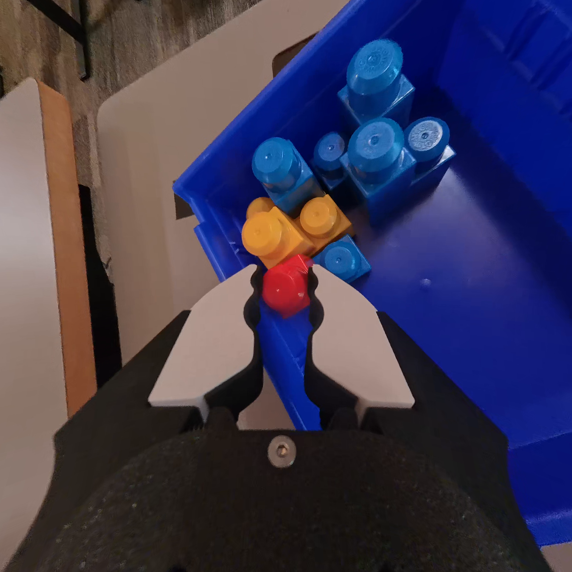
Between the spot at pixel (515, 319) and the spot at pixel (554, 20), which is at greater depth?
Farther: the spot at pixel (515, 319)
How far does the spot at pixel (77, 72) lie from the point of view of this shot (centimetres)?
Depth: 149.9 cm.
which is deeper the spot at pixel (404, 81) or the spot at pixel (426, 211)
Probably the spot at pixel (426, 211).
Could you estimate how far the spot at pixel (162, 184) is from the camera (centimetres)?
Around 30.2 cm.
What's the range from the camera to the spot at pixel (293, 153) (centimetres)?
14.1 cm or so.
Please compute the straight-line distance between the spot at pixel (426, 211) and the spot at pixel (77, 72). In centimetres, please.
I get 230.8 cm.
